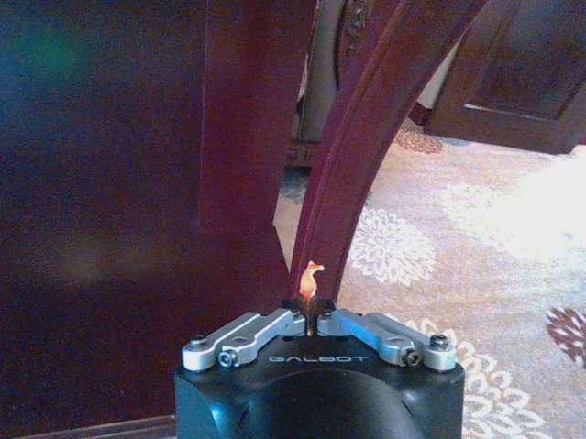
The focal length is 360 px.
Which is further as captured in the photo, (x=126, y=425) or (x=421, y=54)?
(x=126, y=425)

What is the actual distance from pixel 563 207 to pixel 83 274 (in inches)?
66.40

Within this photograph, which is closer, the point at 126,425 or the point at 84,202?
the point at 126,425

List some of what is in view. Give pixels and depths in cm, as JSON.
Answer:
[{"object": "curved table leg", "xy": [366, 137], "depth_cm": 36.9}]

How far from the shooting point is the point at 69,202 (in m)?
0.71

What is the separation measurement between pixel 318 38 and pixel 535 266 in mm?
933

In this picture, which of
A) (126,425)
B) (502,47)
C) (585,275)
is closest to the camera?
(126,425)

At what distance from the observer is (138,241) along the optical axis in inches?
30.56

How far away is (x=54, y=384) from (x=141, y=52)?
554 mm

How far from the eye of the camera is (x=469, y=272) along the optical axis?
1018 mm

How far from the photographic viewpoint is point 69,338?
0.60 m

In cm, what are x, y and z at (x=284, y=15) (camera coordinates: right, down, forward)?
(-1.5, -35.8, 62.6)

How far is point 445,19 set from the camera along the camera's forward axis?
27.6 cm

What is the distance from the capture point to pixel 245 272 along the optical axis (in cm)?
78.9

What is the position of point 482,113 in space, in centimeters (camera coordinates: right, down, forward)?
(91.3, -51.2, 173.2)

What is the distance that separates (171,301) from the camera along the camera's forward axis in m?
0.70

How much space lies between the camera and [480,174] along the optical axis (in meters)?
1.52

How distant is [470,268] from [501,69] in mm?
1098
